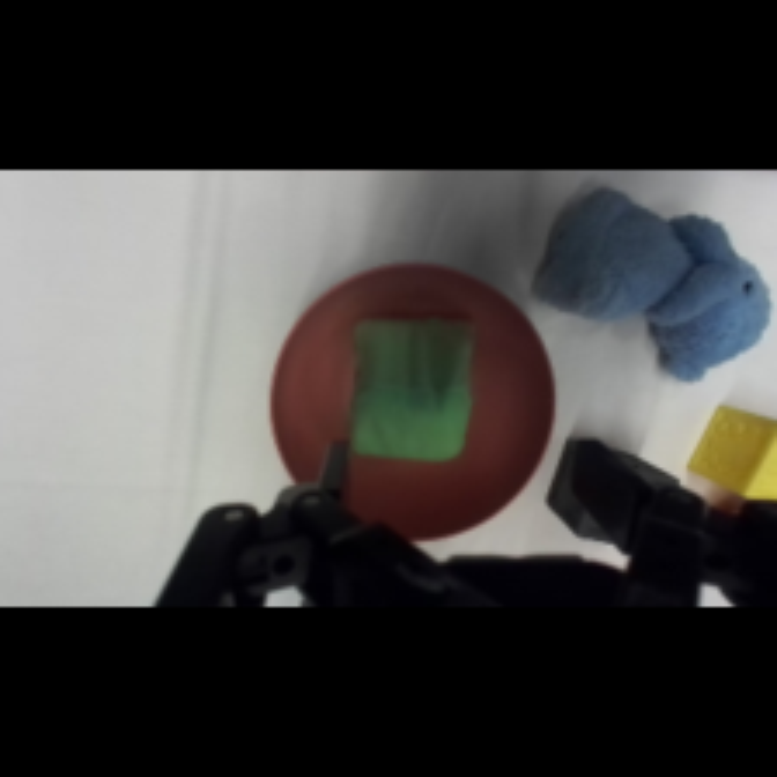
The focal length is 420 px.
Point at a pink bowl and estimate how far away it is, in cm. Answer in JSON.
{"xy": [501, 459], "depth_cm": 28.9}
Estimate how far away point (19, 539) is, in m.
0.328
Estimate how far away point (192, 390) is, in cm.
31.1
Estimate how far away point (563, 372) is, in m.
0.316
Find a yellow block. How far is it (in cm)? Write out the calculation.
Pixel: (737, 449)
Opposite edges: (731, 407), (731, 494)
Span in pixels = 494 − 407 = 87 px
True span ≈ 6.4 cm
Depth = focal length × true span / span in pixels = 420 × 6.4 / 87 = 30.9 cm
